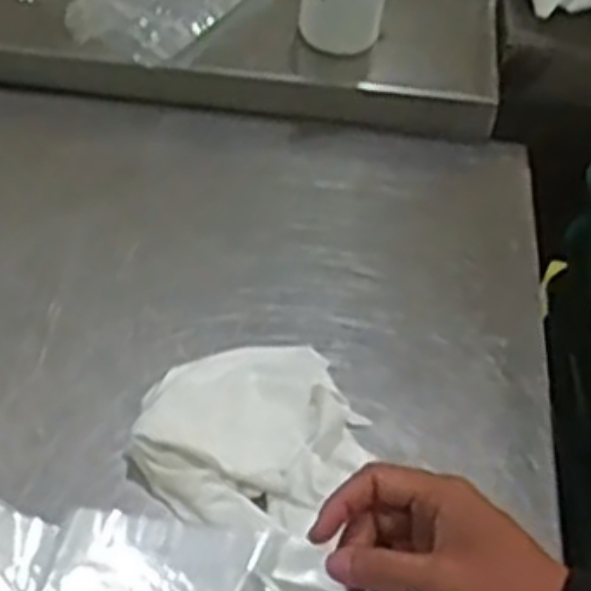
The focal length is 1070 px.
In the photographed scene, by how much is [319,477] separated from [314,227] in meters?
0.268

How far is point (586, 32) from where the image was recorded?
3.323ft

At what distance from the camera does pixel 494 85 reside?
3.290 feet

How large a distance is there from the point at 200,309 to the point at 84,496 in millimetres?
195

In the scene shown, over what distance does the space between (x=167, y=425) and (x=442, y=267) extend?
0.282 metres

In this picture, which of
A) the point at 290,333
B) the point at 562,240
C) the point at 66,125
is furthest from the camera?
the point at 562,240

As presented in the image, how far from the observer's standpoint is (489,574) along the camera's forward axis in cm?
48.5

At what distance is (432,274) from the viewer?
0.853 meters

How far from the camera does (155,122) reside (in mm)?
963

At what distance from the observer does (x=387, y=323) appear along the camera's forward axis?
82.2 cm

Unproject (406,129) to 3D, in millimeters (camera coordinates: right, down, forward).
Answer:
(99, -147, 990)

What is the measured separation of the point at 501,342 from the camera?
81.3 cm

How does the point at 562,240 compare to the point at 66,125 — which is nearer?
the point at 66,125

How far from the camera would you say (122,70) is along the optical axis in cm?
96.0

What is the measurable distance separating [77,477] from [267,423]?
131mm

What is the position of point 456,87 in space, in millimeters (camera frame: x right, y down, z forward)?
(143, -183, 987)

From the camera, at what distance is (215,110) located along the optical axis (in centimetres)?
98.3

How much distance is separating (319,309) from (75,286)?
0.616ft

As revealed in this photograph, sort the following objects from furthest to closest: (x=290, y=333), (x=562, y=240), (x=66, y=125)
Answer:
1. (x=562, y=240)
2. (x=66, y=125)
3. (x=290, y=333)

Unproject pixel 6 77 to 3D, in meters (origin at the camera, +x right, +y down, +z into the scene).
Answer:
(-0.255, -0.190, 0.967)

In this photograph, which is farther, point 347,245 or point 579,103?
point 579,103

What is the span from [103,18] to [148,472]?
1.538 feet
